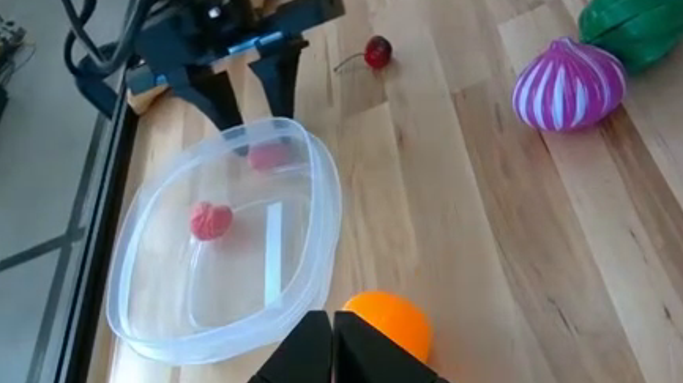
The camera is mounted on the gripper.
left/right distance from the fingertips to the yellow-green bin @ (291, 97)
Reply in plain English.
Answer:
I can't spot any yellow-green bin.
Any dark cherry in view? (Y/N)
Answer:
Y
